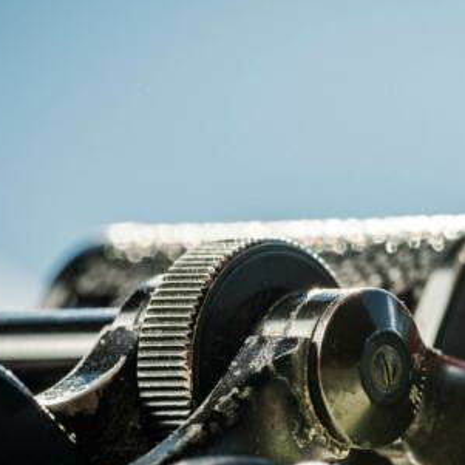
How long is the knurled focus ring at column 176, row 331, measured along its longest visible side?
1.1 inches
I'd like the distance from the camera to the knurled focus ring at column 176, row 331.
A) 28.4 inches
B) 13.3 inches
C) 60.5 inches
B
